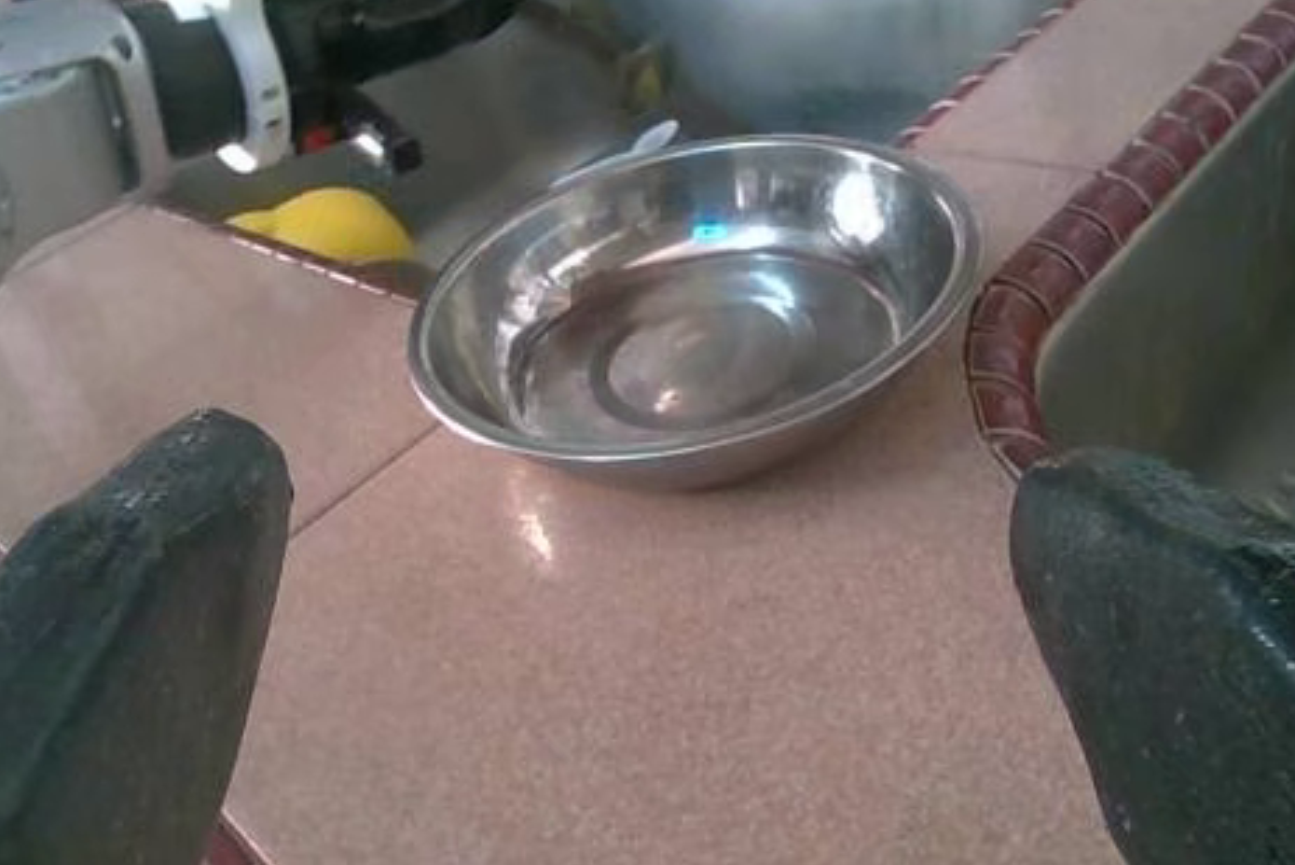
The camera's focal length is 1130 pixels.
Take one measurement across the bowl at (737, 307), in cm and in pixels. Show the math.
Real size: about 14.0 cm
Edges: (411, 375), (978, 257)
Size in the image = sqrt((978 - 411)^2 + (375 - 257)^2) = 579 px
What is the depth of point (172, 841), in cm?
7.5
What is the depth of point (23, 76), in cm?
29.5
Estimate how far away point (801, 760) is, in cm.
20.2
